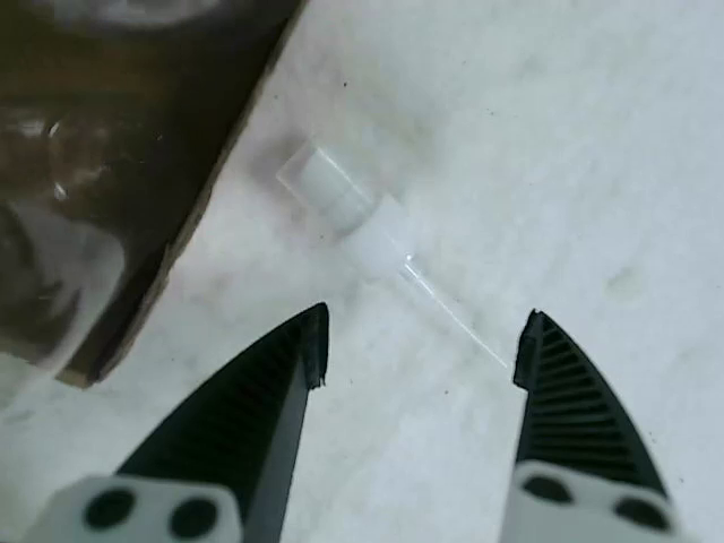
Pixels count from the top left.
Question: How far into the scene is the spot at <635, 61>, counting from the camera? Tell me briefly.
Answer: Roughly 6.3 inches.

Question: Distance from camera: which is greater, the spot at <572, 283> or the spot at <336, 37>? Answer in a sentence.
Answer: The spot at <572, 283> is further.

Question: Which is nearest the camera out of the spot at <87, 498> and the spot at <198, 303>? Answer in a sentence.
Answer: The nearer one is the spot at <87, 498>.

